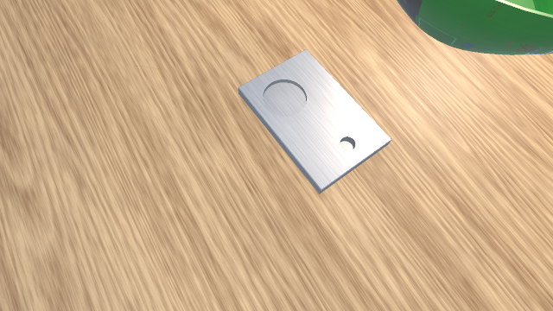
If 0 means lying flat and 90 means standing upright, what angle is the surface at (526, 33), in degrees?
Roughly 67°.
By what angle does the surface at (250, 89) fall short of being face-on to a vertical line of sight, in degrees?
Roughly 0°.
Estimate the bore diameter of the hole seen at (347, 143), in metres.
Roughly 0.01 metres.
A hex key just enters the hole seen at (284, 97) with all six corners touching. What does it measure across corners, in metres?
Roughly 0.03 metres.
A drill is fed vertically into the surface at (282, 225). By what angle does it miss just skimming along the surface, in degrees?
Roughly 90°.
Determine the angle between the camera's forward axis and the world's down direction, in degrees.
Roughly 24°.
